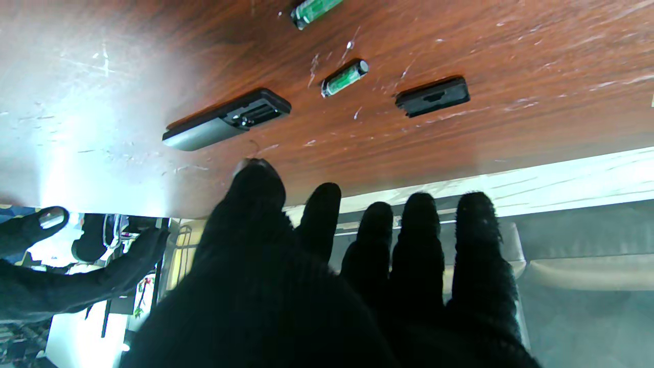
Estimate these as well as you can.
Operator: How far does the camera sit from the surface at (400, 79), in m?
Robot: 0.211 m.
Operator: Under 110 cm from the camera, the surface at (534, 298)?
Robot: Yes.
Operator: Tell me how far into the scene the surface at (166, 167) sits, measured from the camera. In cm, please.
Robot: 36.0 cm.
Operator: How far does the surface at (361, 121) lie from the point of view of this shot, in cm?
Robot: 26.9 cm.
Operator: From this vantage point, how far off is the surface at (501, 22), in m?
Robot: 0.162 m.
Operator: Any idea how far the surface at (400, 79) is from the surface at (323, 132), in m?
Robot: 0.098 m.
